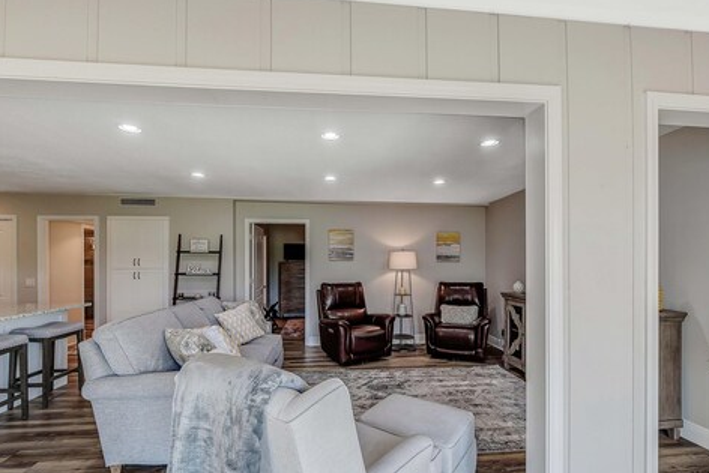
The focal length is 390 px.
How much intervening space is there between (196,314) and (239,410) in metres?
2.91

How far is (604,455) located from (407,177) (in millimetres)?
3433

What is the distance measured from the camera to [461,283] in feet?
19.6

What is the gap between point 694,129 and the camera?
9.22ft

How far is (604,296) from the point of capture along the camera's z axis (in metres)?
1.55

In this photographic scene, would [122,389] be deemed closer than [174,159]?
Yes

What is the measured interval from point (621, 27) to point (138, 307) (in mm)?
6465

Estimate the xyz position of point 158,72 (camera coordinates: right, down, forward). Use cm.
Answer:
(-69, -58, 145)

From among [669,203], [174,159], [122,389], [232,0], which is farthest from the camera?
[174,159]

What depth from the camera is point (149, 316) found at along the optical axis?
9.77 feet

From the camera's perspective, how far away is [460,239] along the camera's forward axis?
6.45 meters

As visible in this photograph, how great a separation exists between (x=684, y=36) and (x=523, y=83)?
77cm

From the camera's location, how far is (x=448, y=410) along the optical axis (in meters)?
2.15

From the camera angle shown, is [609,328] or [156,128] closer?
[609,328]

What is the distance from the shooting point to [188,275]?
6.00 meters

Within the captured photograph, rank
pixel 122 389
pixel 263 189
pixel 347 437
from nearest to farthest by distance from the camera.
pixel 347 437, pixel 122 389, pixel 263 189

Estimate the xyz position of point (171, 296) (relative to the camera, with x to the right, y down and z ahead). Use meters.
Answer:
(-2.78, 0.94, 5.96)

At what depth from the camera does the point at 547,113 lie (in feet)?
5.16

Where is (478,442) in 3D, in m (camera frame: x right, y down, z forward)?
(0.91, 1.51, 2.68)

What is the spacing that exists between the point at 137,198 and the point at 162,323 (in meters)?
3.72

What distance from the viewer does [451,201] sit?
6.09 metres

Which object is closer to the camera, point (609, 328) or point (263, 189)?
point (609, 328)

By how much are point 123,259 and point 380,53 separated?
18.9 ft
